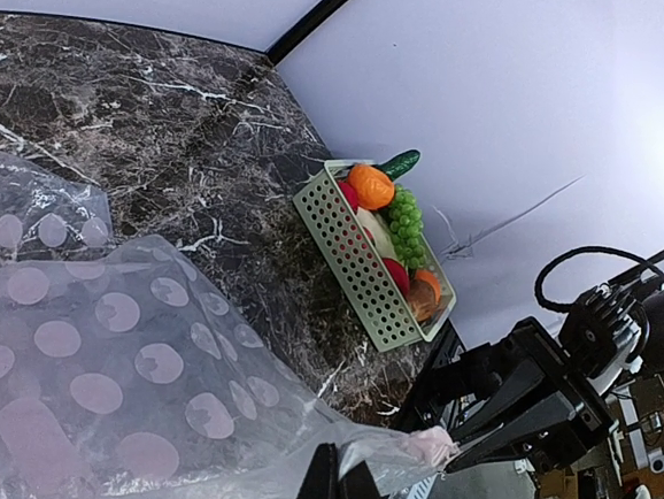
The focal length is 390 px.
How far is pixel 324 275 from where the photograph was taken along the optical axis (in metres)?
0.566

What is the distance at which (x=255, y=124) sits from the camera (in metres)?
0.620

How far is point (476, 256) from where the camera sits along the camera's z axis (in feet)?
2.544

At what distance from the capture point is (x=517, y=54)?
635mm

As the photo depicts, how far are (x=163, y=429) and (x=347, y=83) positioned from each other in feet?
2.465

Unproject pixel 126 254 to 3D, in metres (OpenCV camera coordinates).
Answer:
(-0.196, 0.005, 0.343)

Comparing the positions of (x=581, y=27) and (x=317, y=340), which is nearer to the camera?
(x=317, y=340)

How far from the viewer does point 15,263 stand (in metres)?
0.238

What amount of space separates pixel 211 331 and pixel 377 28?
27.47 inches

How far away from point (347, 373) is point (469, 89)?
0.572 m

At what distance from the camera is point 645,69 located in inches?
20.61

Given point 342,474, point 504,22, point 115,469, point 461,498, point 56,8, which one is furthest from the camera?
point 504,22

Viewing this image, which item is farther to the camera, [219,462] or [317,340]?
[317,340]

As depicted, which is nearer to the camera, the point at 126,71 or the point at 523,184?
the point at 126,71

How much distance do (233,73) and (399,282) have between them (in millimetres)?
462

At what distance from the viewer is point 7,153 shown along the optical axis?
25.7 centimetres

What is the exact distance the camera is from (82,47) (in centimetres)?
39.0

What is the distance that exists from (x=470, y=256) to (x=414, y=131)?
28.2 centimetres

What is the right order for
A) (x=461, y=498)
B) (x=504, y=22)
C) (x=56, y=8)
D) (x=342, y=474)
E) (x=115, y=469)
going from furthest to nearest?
(x=504, y=22) > (x=461, y=498) > (x=56, y=8) > (x=115, y=469) > (x=342, y=474)

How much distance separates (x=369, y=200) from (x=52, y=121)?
1.486ft

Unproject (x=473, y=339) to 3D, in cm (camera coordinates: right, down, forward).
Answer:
(31.3, 19.9, 81.8)

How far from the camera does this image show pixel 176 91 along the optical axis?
1.644 ft

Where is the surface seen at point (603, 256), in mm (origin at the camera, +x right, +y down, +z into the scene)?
(535, 15, 650)
